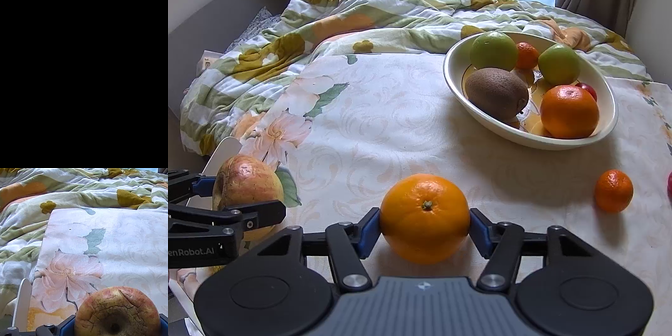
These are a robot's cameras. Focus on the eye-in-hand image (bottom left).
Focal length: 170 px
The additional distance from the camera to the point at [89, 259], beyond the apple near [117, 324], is 13.2 centimetres.
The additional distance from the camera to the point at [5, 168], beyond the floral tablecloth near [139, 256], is 55.5 centimetres.
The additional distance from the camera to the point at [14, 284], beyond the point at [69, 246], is 17.8 centimetres.
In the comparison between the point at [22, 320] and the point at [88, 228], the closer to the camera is the point at [22, 320].
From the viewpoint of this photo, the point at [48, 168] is 77.1 centimetres away.
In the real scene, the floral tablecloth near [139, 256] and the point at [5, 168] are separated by 91.3 centimetres, point to point.
